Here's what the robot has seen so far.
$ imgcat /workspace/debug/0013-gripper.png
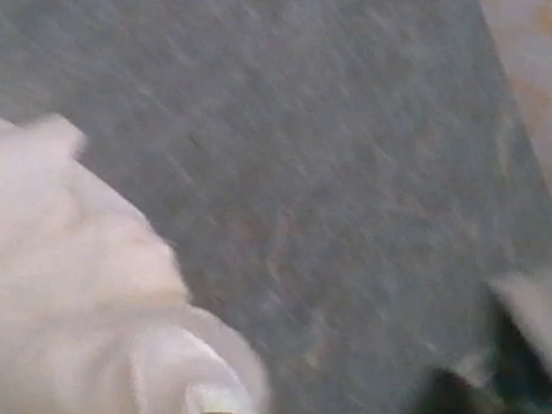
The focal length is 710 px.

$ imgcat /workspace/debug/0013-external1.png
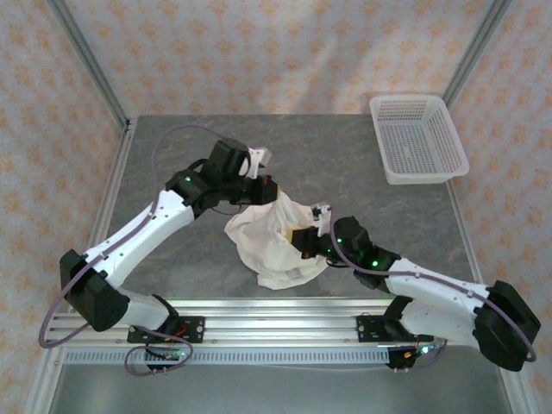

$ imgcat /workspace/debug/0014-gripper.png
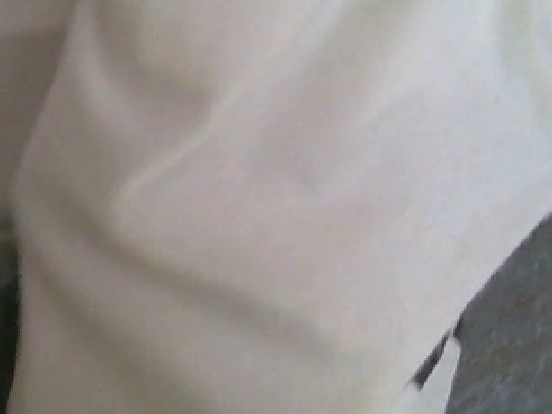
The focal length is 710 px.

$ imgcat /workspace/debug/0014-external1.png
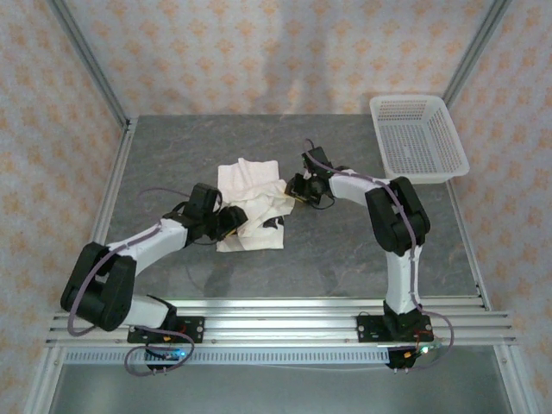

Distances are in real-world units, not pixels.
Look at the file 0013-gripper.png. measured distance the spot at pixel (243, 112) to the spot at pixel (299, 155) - 0.051 meters
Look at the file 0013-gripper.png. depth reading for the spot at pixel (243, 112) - 0.437 meters
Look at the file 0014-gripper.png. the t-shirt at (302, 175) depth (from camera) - 0.111 meters
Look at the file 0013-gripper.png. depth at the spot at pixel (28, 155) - 0.267 meters
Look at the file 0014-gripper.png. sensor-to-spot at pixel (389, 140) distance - 0.119 meters
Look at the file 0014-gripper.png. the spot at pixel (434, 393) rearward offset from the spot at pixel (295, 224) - 0.092 meters
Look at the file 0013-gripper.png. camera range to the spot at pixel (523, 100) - 0.715 meters
